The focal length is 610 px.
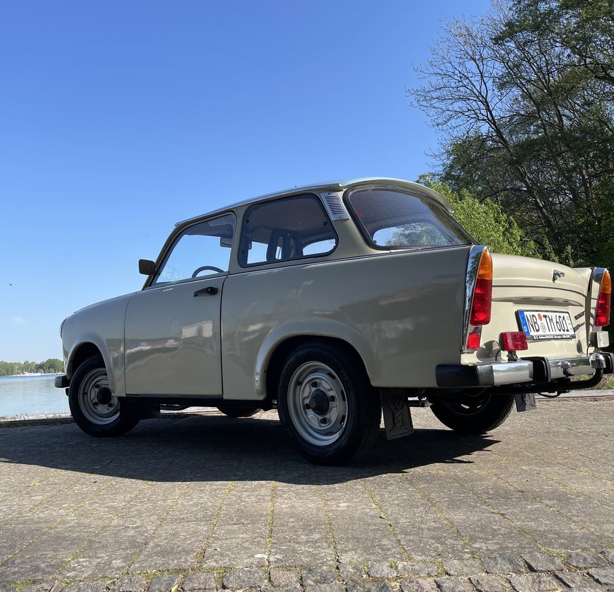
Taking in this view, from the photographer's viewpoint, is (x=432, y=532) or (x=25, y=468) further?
(x=25, y=468)

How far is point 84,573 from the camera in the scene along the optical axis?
238cm

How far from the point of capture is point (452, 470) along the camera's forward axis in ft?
13.6

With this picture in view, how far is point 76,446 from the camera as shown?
583 cm

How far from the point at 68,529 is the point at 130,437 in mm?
3292

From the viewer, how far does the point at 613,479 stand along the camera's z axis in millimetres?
3812

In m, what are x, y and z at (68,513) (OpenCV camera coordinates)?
(-1.31, 1.19, 3.34)

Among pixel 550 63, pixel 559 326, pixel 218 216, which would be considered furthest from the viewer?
pixel 550 63

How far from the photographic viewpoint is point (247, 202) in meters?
5.16

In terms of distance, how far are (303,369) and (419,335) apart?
1.01 metres

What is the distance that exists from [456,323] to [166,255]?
11.0 ft

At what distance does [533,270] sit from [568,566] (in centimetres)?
224

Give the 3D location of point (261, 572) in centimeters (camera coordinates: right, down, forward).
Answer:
(-17, 106, 233)

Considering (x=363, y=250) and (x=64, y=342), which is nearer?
(x=363, y=250)

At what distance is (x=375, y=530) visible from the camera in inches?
111

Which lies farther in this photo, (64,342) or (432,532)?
(64,342)

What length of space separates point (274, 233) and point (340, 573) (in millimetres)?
3237

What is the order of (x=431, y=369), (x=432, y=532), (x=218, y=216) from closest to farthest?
(x=432, y=532)
(x=431, y=369)
(x=218, y=216)

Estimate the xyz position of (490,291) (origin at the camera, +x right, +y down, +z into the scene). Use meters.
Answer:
(1.09, -0.02, 3.65)

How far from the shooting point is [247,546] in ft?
8.64

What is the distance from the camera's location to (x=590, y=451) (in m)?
4.76

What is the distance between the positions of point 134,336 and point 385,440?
249 centimetres

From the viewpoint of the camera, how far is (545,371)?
384 centimetres
